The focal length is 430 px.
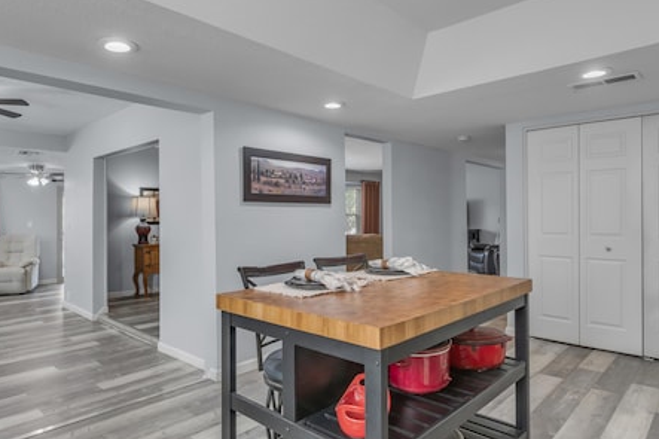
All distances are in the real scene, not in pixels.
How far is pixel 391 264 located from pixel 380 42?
1474 millimetres

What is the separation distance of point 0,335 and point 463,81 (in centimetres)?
519

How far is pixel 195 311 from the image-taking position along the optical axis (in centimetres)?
356

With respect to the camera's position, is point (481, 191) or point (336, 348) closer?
point (336, 348)

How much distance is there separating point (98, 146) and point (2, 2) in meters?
3.52

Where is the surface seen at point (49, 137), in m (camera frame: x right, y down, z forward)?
(-3.90, -1.14, 5.68)

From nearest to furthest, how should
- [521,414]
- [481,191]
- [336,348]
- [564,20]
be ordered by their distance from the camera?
[336,348]
[521,414]
[564,20]
[481,191]

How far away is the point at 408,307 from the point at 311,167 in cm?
271

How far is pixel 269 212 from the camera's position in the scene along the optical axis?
3.64 m

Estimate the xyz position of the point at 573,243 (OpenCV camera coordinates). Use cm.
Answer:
(227, 22, 413)

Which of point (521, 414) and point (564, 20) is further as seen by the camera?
point (564, 20)

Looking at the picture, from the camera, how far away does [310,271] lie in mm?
1873

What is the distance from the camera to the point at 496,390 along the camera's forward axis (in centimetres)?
181

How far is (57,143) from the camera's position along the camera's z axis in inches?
227

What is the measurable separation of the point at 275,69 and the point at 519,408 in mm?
2308

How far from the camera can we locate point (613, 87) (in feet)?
10.6

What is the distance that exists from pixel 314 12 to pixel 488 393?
2.08 metres

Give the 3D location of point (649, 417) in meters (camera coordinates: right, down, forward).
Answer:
(1.92, 1.20, 2.71)

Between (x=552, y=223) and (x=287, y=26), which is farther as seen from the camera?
(x=552, y=223)

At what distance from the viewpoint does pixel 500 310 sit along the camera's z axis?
1.94 m

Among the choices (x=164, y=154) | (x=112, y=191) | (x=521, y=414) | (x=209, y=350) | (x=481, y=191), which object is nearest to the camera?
(x=521, y=414)

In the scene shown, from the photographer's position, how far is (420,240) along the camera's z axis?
18.4ft

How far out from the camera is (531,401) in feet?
9.62
